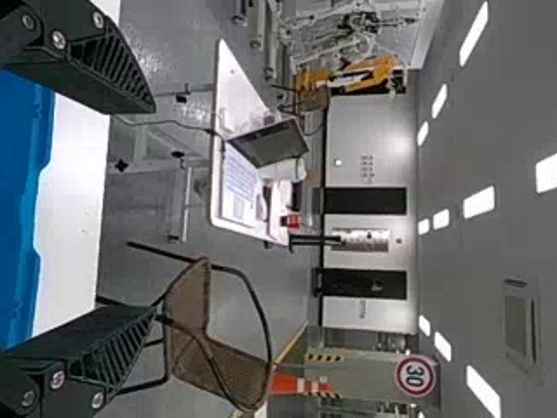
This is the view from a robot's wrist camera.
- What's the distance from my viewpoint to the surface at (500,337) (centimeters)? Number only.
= 420.5
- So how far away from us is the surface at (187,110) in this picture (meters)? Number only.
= 2.664
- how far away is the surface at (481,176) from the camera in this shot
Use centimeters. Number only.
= 496.0
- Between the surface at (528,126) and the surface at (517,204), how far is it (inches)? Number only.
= 31.4
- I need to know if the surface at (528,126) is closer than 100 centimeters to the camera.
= No
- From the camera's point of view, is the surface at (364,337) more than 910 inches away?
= No
